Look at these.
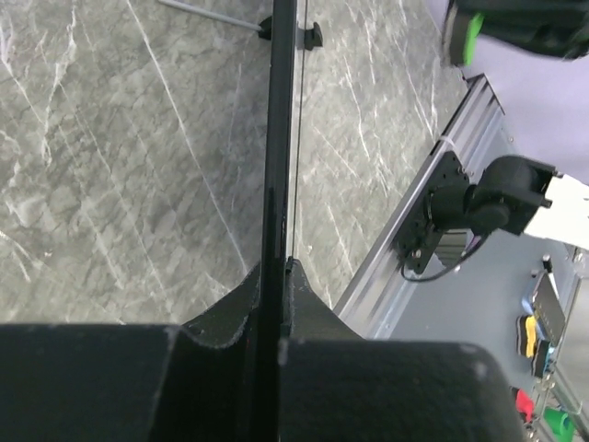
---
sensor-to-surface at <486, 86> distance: 25.1 inches
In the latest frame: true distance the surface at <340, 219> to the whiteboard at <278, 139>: 13.6 inches
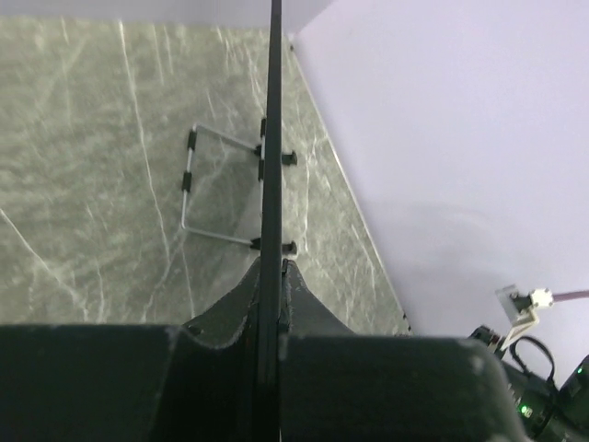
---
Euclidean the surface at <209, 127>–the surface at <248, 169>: 3.2 inches
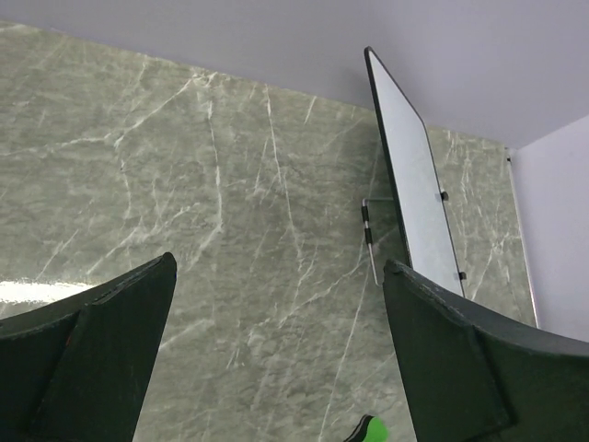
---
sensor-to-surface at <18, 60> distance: 18.7 inches
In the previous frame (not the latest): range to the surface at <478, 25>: 21.0 inches
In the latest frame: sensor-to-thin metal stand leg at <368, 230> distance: 24.1 inches
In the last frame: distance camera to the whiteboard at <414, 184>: 19.1 inches
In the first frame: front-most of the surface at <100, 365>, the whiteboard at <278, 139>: the surface at <100, 365>
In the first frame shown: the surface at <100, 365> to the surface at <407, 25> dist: 23.8 inches
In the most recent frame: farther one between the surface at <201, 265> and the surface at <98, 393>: the surface at <201, 265>
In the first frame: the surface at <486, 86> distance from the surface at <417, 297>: 16.2 inches
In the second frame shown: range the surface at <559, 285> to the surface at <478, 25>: 17.1 inches
